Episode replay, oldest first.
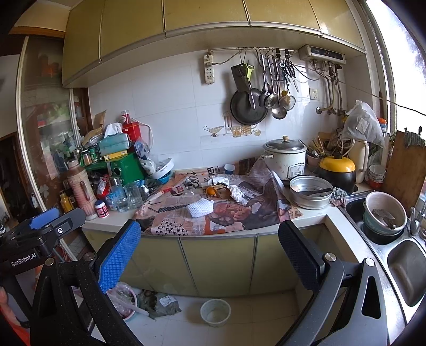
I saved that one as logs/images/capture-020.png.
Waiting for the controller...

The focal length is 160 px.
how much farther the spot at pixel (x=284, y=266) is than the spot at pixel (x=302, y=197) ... 0.10 metres
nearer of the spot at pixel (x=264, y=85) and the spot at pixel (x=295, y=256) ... the spot at pixel (x=295, y=256)
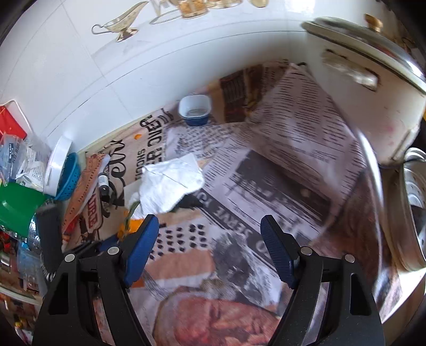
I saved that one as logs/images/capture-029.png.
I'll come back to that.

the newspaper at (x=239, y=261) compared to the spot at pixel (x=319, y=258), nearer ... the spot at pixel (x=319, y=258)
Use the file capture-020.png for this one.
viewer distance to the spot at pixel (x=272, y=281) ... 0.78 metres
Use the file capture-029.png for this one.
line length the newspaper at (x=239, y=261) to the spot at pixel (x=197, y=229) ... 0.08 metres
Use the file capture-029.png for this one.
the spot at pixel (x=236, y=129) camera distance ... 0.31 metres
